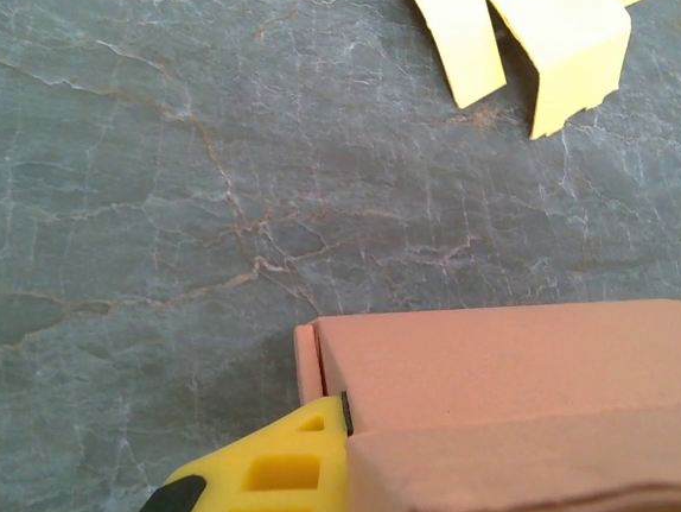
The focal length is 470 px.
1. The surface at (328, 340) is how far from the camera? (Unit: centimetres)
Roughly 13.7 centimetres from the viewpoint.
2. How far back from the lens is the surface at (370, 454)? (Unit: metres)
I'd estimate 0.069 metres.
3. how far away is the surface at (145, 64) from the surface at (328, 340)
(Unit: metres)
roughly 0.132 metres
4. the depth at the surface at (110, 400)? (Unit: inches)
Roughly 6.0 inches.
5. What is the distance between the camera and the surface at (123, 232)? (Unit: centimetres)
16.6 centimetres or so.
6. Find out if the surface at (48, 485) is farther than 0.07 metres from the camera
Yes.
